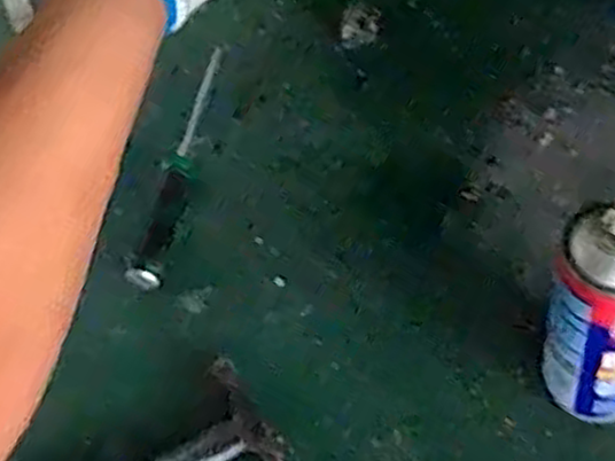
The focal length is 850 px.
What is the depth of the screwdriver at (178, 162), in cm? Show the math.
Edge pixels: (220, 48), (139, 288)
True size parallel to the image plane ~ 20.7 cm
Apparent size = sqrt((220 - 139)**2 + (288 - 48)**2) = 253 px
Depth = focal length * true size / apparent size = 850 * 20.7 / 253 = 69.5 cm
